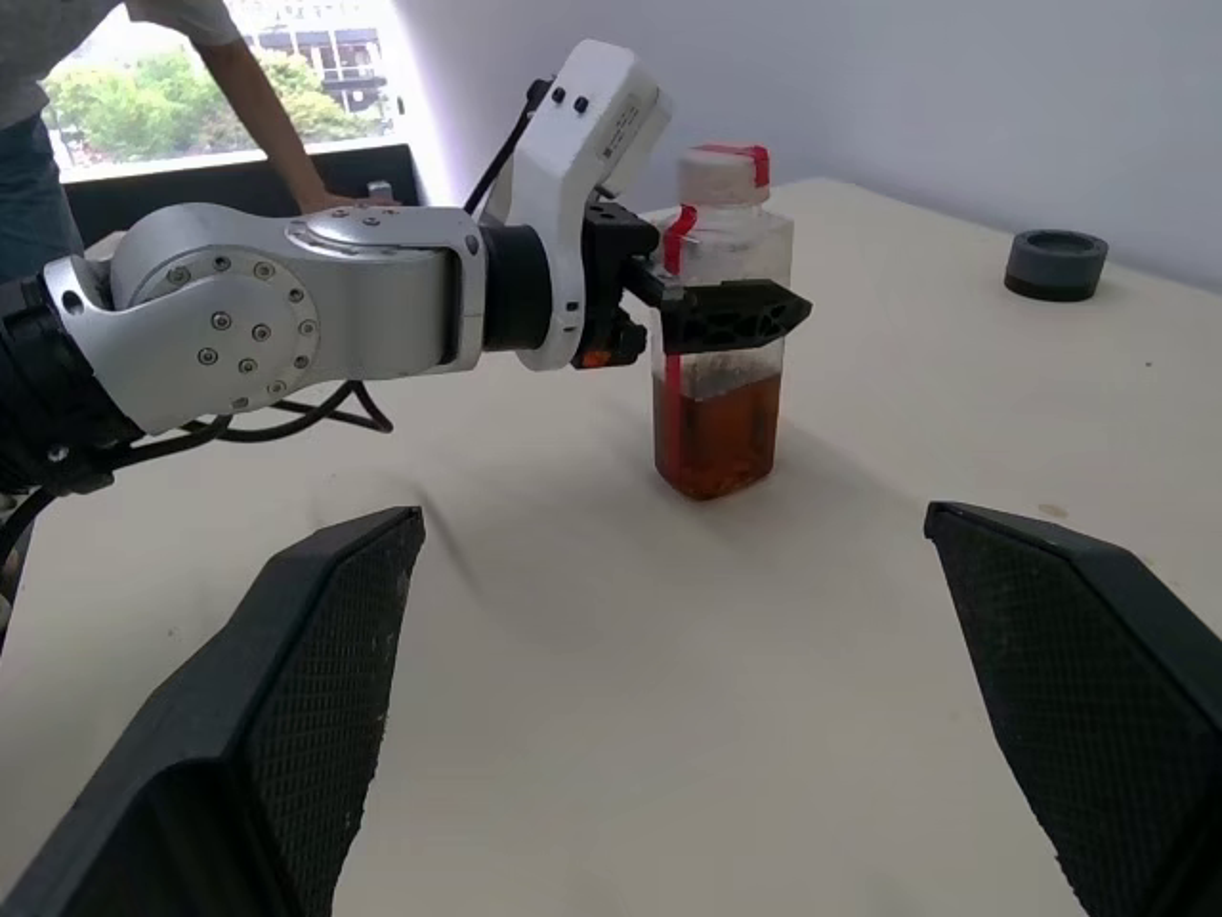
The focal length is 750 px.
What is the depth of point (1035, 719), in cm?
7.9
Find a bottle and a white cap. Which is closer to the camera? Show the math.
Bottle: pixel (715, 400), depth ≈ 33.8 cm
White cap: pixel (718, 172), depth ≈ 28.9 cm
Depths: 28.9 < 33.8
Closer: white cap
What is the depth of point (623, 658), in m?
0.289
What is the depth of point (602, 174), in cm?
27.8
